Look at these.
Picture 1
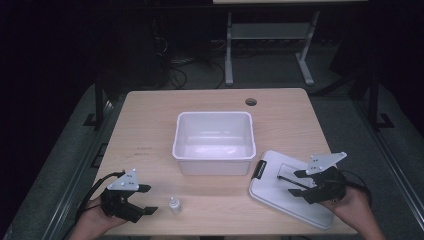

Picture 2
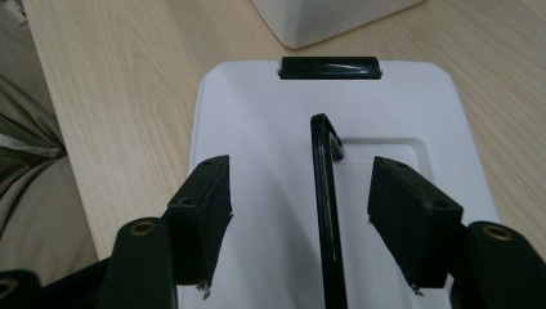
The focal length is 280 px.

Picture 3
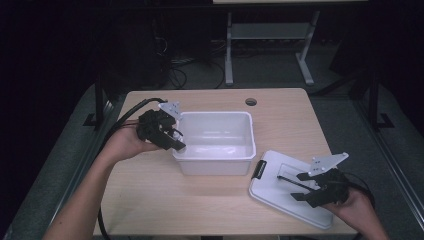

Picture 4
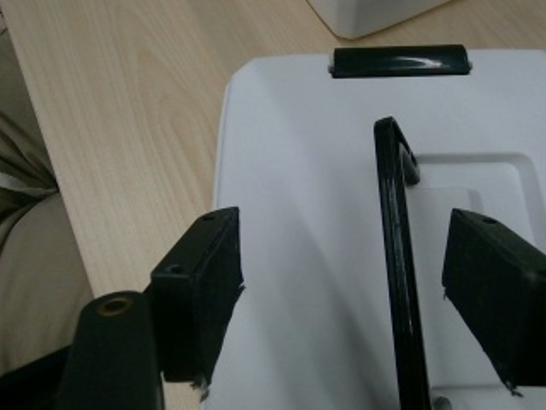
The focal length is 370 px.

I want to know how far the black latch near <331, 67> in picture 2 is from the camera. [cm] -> Somewhere near 19.2 centimeters.
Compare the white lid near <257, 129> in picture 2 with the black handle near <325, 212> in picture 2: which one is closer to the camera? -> The black handle is closest.
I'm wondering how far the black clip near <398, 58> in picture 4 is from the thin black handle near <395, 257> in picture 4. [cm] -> It comes to 11.5 centimeters.
